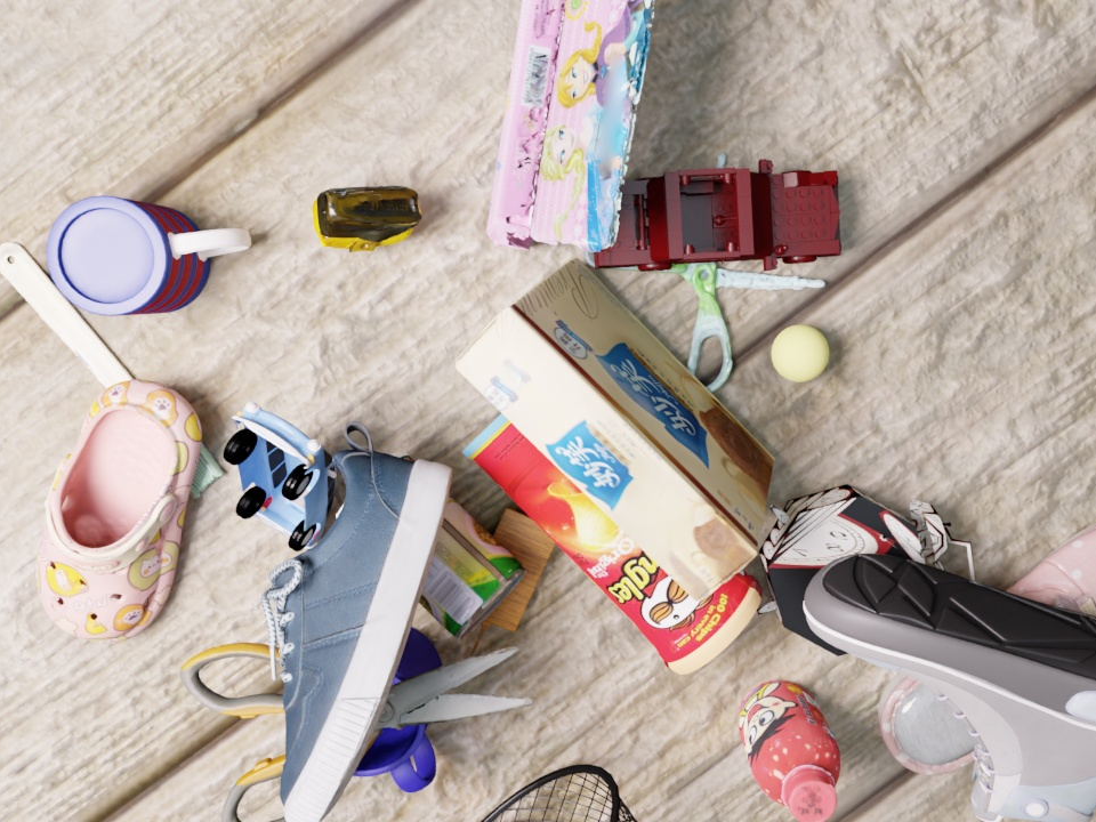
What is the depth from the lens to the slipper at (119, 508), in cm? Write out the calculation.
Edge pixels: (143, 380), (88, 639)
Physical size parallel to the image plane ≈ 17.8 cm
Apparent size = √((143 - 88)² + (639 - 380)²) = 265 px
Focal length ≈ 1050 px
Distance from the camera = focal length × physical size / apparent size = 1050 × 17.8 / 265 = 70.5 cm
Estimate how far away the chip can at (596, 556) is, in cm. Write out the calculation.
Edge pixels: (500, 416), (725, 650)
Physical size parallel to the image plane ≈ 22.3 cm
Apparent size = √((725 - 500)² + (650 - 416)²) = 325 px
Distance from the camera = focal length × physical size / apparent size = 1050 × 22.3 / 325 = 72.0 cm
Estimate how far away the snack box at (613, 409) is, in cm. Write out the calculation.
Edge pixels: (510, 306), (758, 554)
Physical size parallel to the image plane ≈ 22.6 cm
Apparent size = √((758 - 510)² + (554 - 306)²) = 351 px
Distance from the camera = focal length × physical size / apparent size = 1050 × 22.6 / 351 = 67.6 cm
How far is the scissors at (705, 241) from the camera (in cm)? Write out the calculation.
Edge pixels: (838, 205), (687, 359)
Physical size parallel to the image plane ≈ 15.2 cm
Apparent size = √((838 - 687)² + (359 - 205)²) = 216 px
Distance from the camera = focal length × physical size / apparent size = 1050 × 15.2 / 216 = 73.9 cm
